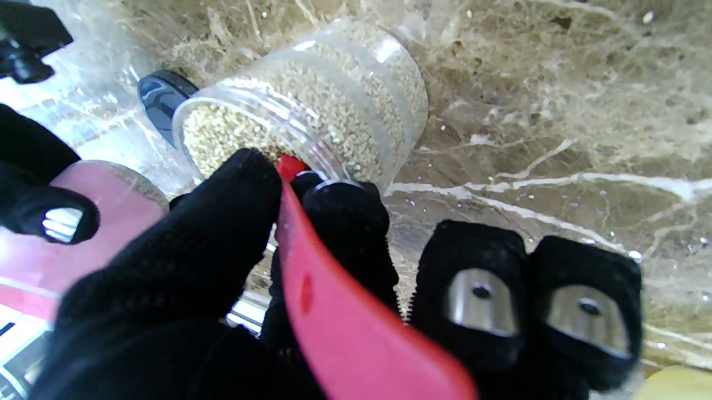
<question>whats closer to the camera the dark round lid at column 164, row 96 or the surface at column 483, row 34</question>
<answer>surface at column 483, row 34</answer>
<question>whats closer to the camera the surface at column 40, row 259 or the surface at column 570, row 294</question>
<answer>surface at column 570, row 294</answer>
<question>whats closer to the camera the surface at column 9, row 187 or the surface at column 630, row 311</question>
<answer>surface at column 630, row 311</answer>
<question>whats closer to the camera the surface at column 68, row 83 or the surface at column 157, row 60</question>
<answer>surface at column 157, row 60</answer>
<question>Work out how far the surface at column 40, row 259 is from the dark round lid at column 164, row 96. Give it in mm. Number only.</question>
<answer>151</answer>
